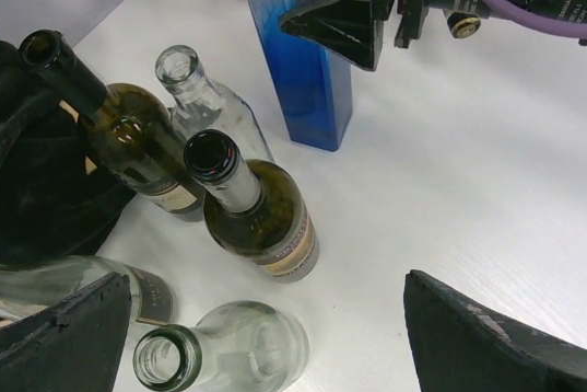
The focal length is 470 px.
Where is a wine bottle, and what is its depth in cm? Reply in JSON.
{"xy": [210, 106], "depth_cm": 34.3}
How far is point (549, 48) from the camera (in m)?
0.52
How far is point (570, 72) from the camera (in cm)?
51.3
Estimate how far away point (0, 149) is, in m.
0.38
